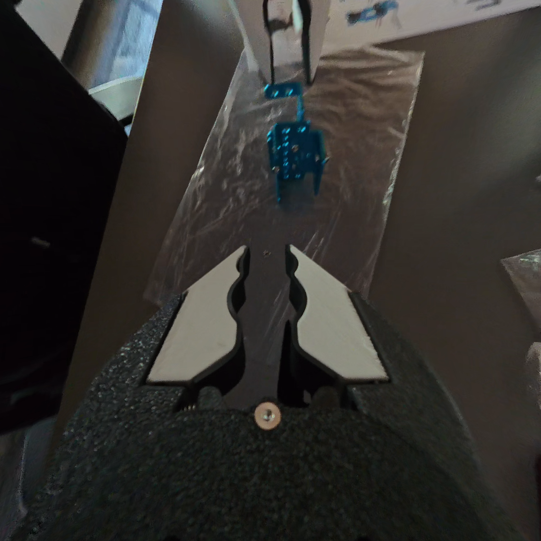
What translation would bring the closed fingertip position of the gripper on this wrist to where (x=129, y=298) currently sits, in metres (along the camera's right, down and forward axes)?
(-0.118, 0.039, 0.038)

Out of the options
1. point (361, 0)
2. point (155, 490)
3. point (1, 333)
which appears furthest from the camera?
point (361, 0)

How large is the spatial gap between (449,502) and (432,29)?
35.7cm

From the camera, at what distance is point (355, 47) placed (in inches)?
9.00

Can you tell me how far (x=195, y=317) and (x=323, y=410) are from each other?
0.172ft

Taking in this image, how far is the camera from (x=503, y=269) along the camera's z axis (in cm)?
16.3

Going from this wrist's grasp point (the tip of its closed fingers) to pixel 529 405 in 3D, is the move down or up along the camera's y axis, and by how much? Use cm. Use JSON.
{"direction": "down", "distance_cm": 10.0}

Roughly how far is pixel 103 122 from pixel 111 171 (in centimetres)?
5.9

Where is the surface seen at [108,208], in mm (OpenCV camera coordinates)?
(-195, -74, 273)

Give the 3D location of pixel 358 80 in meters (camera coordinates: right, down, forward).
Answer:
(0.085, -0.184, 0.219)

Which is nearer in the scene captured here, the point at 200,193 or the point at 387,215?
the point at 387,215

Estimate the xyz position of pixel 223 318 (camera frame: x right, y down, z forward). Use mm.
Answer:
(-17, 17, 82)

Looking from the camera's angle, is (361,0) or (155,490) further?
(361,0)

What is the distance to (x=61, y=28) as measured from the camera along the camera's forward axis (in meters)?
1.388

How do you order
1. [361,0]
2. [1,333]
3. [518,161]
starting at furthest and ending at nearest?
1. [361,0]
2. [1,333]
3. [518,161]

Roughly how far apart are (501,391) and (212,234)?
0.232 meters

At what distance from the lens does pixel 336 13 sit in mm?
243

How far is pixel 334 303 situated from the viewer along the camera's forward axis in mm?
89

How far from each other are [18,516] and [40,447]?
44.72 inches

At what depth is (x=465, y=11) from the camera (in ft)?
0.736

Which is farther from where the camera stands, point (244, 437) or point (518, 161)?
point (518, 161)

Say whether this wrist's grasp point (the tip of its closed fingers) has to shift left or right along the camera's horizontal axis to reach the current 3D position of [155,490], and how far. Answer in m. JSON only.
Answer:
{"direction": "left", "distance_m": 0.020}

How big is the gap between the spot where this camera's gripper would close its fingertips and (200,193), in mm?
101

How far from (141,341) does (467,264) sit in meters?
0.211

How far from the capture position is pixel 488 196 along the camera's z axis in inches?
6.99

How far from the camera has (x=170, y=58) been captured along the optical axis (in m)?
0.256

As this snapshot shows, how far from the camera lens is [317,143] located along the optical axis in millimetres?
154
